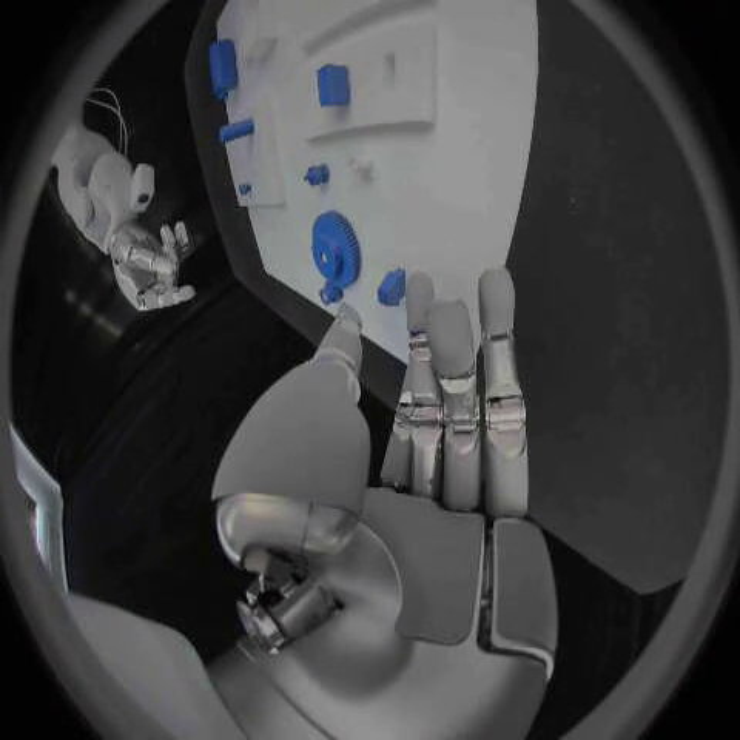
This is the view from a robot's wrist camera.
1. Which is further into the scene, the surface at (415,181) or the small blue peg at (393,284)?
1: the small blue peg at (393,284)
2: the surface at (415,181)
1
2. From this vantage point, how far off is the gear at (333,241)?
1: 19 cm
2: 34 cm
1
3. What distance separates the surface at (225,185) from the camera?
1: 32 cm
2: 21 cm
1
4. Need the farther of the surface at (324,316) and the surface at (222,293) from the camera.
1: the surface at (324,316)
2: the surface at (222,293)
2
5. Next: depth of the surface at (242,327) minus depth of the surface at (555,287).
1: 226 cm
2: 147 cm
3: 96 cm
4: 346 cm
3
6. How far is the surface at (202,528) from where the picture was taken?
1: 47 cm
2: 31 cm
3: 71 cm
1
